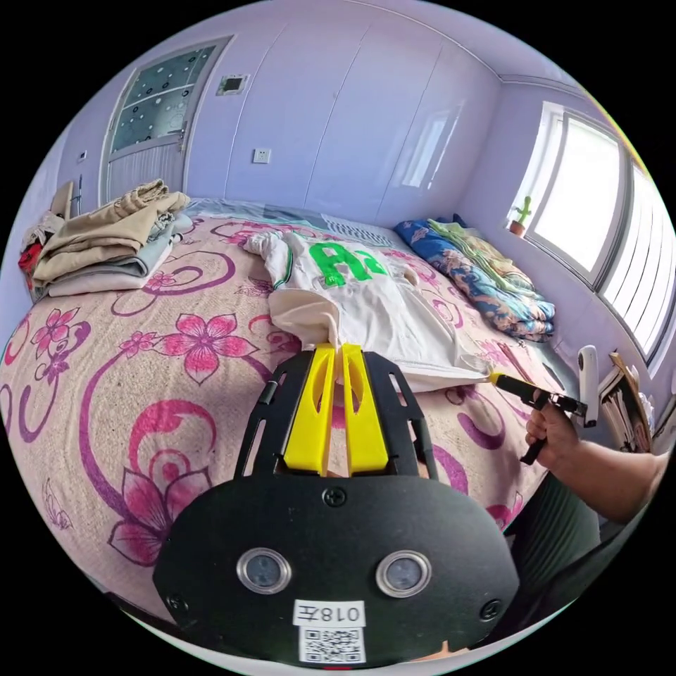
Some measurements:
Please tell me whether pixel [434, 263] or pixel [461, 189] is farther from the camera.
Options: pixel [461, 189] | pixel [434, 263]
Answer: pixel [461, 189]
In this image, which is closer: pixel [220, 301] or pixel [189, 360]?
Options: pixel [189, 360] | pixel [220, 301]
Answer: pixel [189, 360]
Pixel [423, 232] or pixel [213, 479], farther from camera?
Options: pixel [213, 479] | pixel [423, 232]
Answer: pixel [423, 232]
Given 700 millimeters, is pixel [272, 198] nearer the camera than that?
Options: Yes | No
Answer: No
